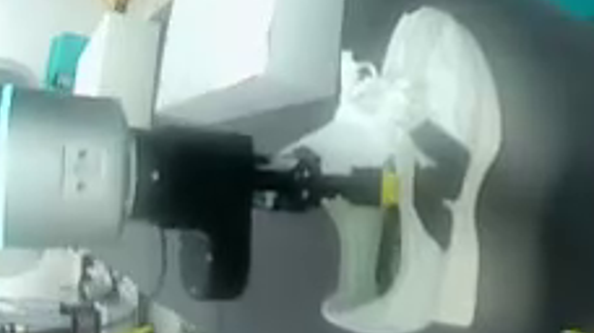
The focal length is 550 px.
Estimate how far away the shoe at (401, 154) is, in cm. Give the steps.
True size ≈ 23.2 cm
Edge pixels: (385, 57), (429, 321)
Apparent size = √((429 - 385)² + (321 - 57)²) = 268 px
Distance from the camera = focal length · true size / apparent size = 550 · 23.2 / 268 = 47.6 cm
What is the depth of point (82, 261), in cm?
405.4
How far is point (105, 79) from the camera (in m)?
1.177
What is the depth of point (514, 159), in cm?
44.2
